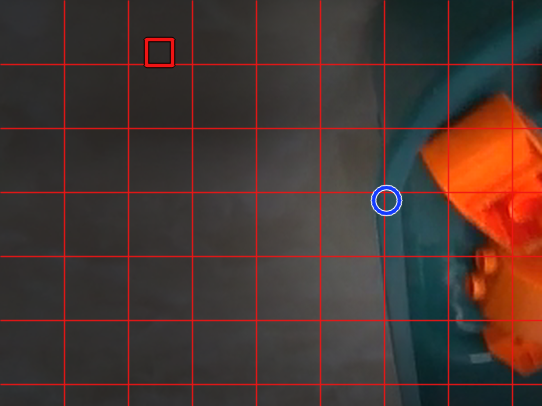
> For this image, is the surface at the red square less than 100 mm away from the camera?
no
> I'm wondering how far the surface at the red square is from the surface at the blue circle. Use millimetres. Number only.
84
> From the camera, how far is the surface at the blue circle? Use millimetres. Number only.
154
